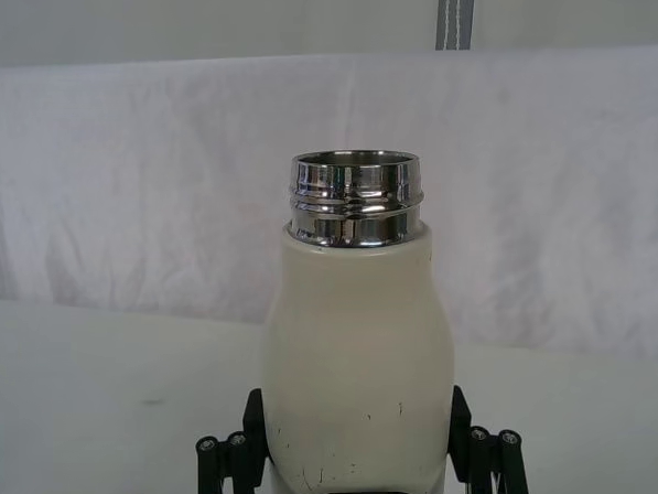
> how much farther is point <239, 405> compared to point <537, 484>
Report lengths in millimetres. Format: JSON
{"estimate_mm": 94}
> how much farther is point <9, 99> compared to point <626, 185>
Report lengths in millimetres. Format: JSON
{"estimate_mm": 146}
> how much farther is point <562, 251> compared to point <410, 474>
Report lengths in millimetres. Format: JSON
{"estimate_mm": 344}
